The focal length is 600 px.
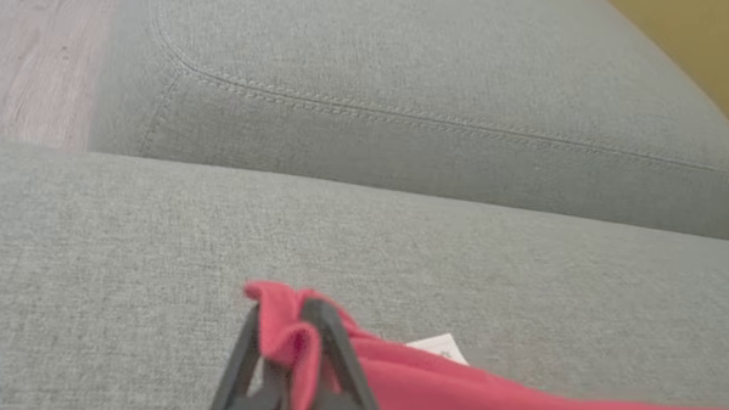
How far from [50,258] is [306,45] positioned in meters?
0.273

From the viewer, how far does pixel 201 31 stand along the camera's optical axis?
405 mm

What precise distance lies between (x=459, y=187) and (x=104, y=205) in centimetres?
28.4

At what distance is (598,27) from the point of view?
62.0cm

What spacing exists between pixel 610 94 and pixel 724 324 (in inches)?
11.22

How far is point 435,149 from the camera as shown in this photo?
430mm

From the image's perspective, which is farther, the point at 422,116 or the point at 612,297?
the point at 422,116

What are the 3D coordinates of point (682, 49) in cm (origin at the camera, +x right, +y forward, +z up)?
(35.2, 72.4, 17.1)

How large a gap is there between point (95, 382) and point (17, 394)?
0.063ft

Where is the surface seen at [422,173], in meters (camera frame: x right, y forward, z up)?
(0.040, 0.431, 0.021)

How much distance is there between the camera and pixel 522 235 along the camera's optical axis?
0.284 meters

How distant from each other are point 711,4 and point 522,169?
40.1 cm

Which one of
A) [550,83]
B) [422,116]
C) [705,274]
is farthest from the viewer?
[550,83]

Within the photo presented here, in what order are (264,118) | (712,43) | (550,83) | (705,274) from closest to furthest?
(705,274) → (264,118) → (550,83) → (712,43)

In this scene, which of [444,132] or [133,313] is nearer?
[133,313]

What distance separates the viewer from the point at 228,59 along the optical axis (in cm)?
39.2

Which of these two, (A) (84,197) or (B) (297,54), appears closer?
(A) (84,197)

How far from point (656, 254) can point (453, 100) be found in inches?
7.31

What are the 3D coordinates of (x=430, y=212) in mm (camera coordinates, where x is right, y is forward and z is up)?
(30, 282, -4)

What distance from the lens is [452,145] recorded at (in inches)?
17.10

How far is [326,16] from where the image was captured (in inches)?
17.42

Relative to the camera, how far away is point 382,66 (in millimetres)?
429

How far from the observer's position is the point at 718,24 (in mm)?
687
